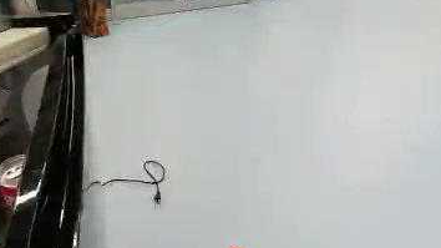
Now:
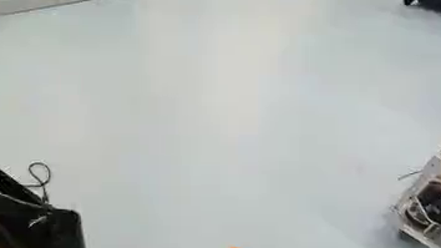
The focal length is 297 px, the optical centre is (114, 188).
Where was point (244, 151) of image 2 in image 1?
[390, 188]
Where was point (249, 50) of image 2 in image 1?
[404, 74]
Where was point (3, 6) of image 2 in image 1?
[131, 10]
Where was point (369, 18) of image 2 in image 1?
out of view
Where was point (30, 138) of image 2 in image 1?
[147, 137]
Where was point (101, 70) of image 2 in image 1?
[224, 78]
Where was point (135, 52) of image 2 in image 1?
[262, 64]
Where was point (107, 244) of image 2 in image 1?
out of view
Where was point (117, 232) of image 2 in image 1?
[230, 246]
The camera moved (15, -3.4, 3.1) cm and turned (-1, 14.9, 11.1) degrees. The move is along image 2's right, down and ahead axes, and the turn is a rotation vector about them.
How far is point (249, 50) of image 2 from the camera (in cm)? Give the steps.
In image 1: (404, 74)
Lens distortion: too large to triangulate
Estimated depth ≈ 242.6 cm
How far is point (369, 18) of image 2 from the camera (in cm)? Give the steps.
In image 1: out of view, so can't triangulate
Estimated depth ≈ 304.1 cm
